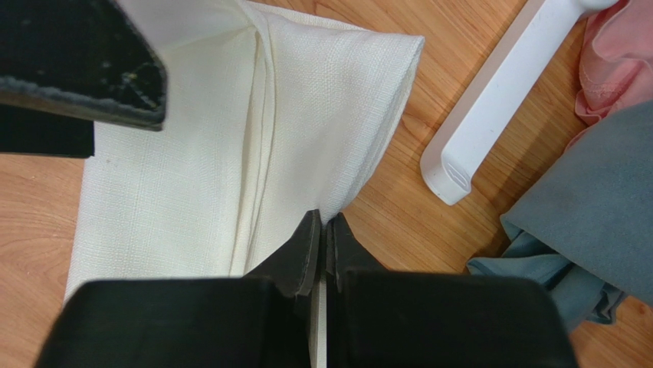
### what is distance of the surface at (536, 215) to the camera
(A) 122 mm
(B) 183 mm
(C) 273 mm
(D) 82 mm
(B) 183 mm

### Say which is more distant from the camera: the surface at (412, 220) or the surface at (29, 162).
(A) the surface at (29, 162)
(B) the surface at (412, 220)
(B) the surface at (412, 220)

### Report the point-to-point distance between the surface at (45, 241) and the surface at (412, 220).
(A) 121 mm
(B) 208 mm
(B) 208 mm

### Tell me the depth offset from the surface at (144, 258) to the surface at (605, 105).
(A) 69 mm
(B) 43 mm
(A) 69 mm

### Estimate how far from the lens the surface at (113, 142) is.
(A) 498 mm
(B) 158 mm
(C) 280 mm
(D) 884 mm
(B) 158 mm

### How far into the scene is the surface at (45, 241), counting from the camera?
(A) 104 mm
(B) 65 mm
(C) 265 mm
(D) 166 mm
(D) 166 mm

